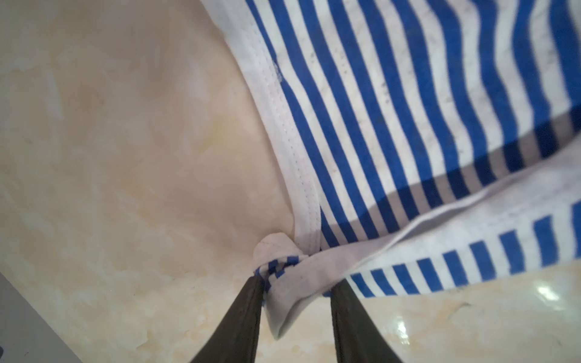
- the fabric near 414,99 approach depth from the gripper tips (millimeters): 17
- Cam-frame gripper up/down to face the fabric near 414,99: up
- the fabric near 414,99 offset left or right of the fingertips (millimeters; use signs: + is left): -46
